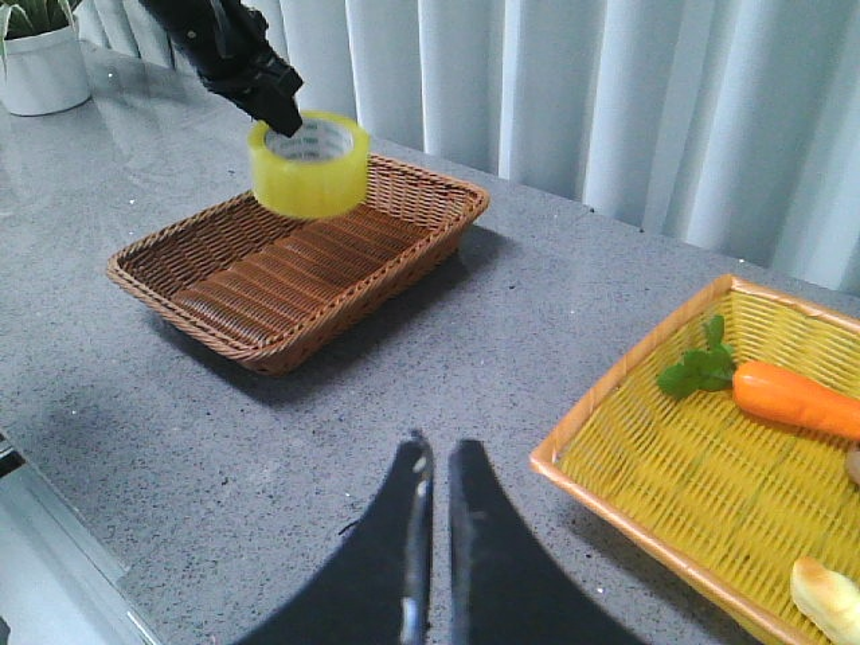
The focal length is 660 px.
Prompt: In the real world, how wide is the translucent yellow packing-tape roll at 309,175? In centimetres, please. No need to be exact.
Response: Probably around 10 cm.

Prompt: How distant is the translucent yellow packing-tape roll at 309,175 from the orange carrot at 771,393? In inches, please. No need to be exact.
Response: Estimated: 16 in.

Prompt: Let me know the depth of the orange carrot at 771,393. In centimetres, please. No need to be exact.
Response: Depth: 49 cm.

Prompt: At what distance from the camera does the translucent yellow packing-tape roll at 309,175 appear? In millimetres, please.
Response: That's 582 mm.

